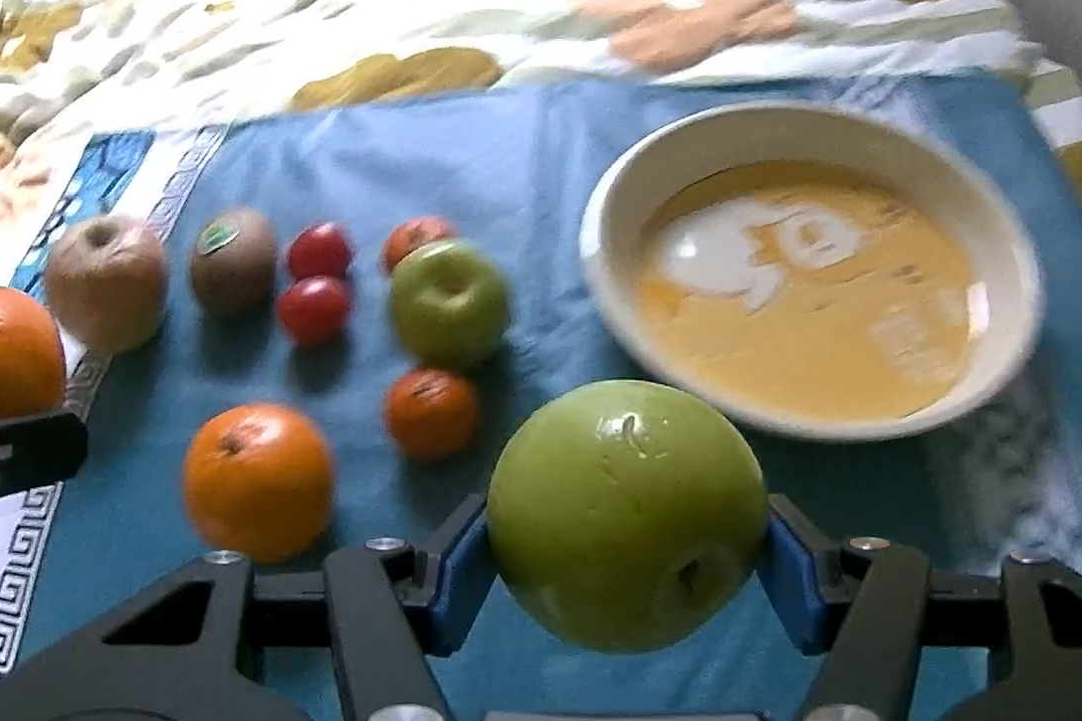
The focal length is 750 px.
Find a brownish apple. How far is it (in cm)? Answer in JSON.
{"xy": [107, 282], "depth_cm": 28.6}
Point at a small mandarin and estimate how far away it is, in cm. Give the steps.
Location: (433, 412)
Edges: (383, 415), (480, 415)
Size in pixels = 480 - 383 = 97 px
Real size ~ 3.7 cm
Depth = focal length * real size / size in pixels = 750 * 3.7 / 97 = 28.6 cm
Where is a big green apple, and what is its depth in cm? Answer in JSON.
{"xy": [627, 514], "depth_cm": 11.0}
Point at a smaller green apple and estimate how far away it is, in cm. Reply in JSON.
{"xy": [450, 304], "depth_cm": 28.0}
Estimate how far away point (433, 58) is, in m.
0.809
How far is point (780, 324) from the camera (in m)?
0.313
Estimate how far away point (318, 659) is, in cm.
23.0
